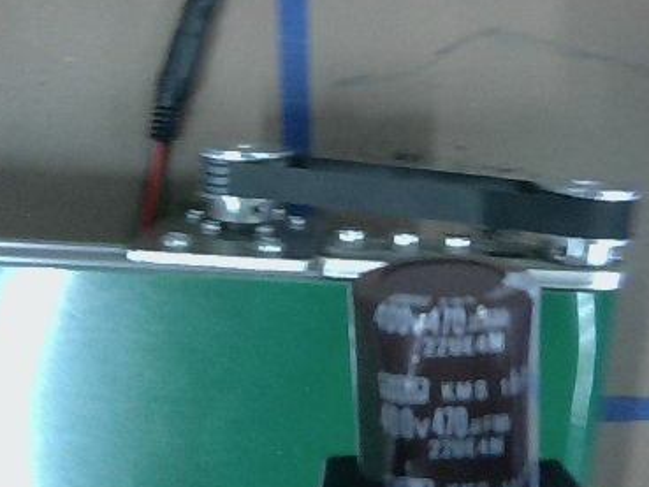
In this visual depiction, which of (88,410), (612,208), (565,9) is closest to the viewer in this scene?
(612,208)

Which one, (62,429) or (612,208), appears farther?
(62,429)

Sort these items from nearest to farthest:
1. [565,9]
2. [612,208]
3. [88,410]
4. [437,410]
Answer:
[437,410], [612,208], [88,410], [565,9]

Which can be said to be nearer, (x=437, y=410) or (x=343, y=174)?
(x=437, y=410)

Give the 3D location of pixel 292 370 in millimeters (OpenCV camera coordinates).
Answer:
(-8, 34, 222)

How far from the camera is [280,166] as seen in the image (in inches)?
9.04

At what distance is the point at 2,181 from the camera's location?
0.284m

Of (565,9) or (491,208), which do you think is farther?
(565,9)

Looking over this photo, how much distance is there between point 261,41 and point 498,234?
0.108m

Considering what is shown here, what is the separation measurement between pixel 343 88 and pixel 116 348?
11.2 centimetres

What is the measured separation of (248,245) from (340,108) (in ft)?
0.241

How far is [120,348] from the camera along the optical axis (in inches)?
8.78

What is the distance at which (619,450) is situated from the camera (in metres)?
0.299

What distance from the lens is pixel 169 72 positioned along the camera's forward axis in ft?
0.874

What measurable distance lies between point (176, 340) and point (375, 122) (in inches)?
4.03

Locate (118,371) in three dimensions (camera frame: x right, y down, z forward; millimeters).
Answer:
(-55, 34, 225)

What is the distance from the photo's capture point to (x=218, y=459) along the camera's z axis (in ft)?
0.751

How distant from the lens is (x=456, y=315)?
0.130m

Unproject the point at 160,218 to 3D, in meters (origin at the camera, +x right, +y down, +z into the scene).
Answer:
(-0.056, -0.009, 0.285)

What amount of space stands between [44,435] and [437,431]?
0.137 meters

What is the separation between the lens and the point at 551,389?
0.221 meters

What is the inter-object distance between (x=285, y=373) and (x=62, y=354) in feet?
0.194

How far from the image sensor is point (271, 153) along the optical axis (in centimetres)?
23.4
